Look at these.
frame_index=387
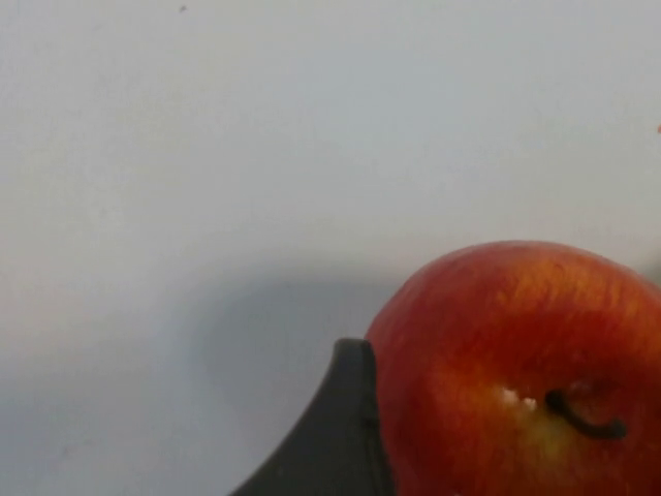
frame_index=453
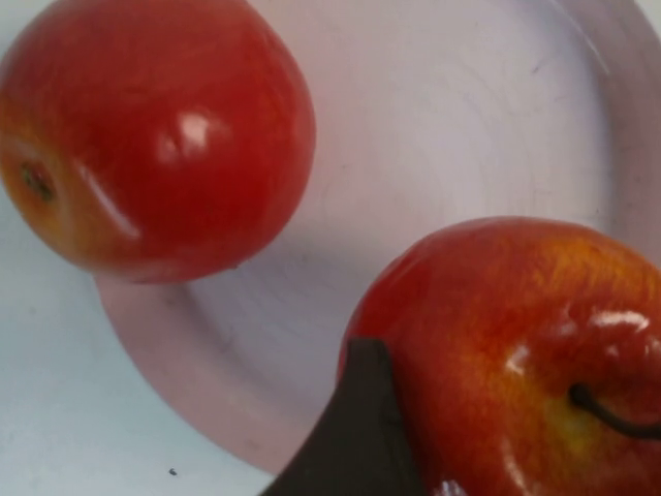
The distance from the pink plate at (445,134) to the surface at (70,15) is 11.3 cm.
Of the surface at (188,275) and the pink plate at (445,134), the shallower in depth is the surface at (188,275).
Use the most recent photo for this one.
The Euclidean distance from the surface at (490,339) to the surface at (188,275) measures 9.2 cm.
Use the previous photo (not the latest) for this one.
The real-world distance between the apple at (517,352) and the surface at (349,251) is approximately 7.9 cm.
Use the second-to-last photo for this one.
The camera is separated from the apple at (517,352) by 13.4 cm.
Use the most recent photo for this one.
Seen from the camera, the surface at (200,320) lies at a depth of 22.5 cm.
